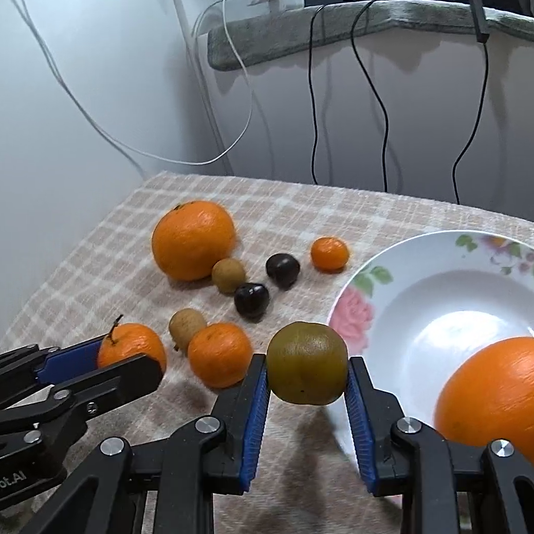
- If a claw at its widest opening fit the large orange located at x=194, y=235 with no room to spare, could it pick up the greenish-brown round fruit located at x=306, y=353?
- yes
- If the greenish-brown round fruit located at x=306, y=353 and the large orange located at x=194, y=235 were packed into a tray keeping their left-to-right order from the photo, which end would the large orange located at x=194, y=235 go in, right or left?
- left
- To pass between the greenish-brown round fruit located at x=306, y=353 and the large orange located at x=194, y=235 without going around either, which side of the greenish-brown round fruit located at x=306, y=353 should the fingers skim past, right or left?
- left
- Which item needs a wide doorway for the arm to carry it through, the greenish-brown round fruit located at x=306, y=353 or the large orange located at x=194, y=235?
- the large orange
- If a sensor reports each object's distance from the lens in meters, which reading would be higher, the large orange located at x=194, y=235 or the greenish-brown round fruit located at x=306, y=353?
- the large orange
